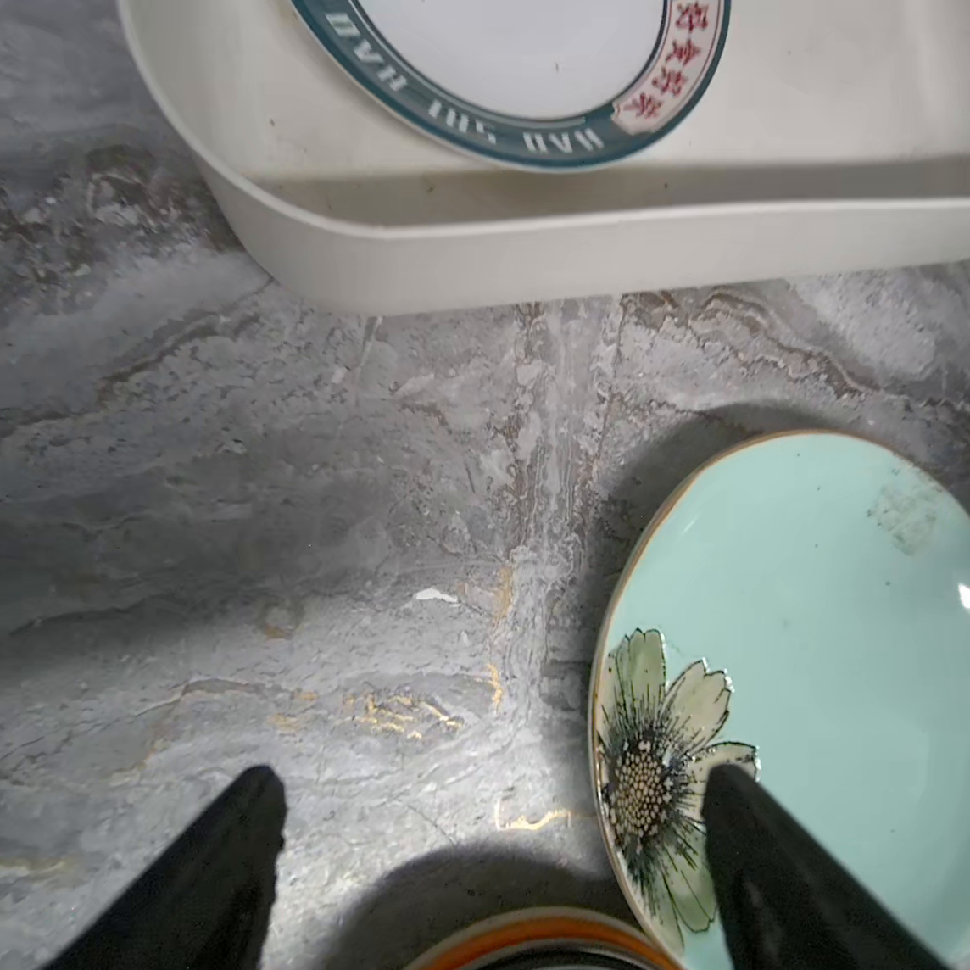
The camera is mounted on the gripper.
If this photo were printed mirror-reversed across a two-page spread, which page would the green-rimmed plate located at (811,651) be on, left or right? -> left
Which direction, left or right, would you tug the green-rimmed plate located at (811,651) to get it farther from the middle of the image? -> right
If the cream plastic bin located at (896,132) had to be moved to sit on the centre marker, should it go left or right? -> left
